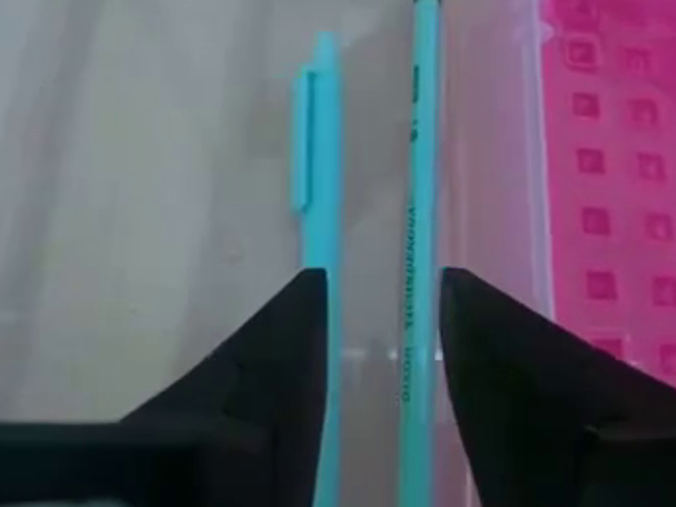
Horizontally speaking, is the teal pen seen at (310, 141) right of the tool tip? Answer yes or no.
no
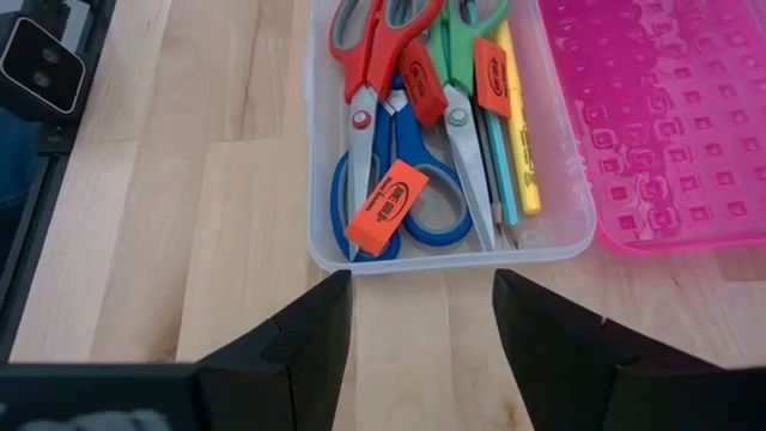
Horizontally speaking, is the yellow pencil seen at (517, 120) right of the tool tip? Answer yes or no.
yes
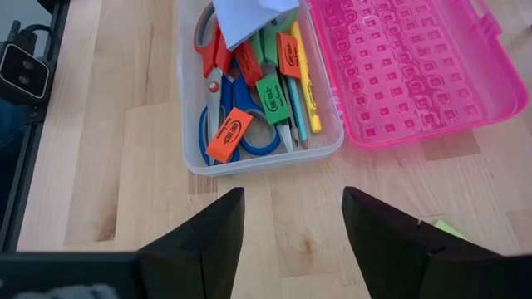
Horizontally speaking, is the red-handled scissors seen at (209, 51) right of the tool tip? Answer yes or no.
no
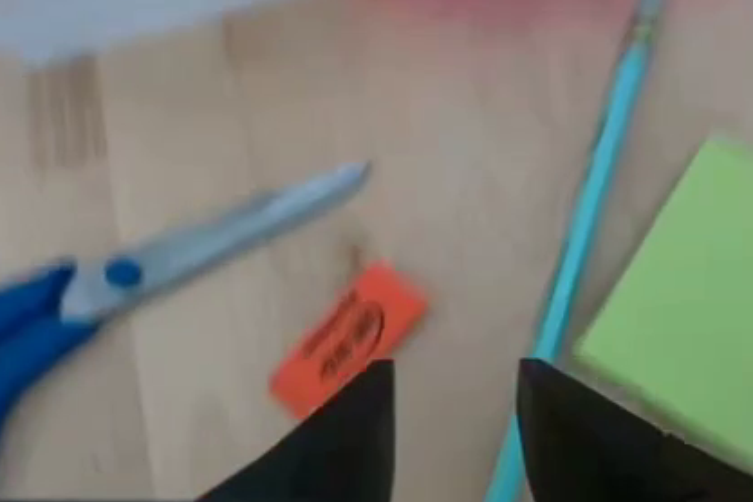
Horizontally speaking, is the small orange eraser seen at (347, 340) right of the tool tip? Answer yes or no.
no
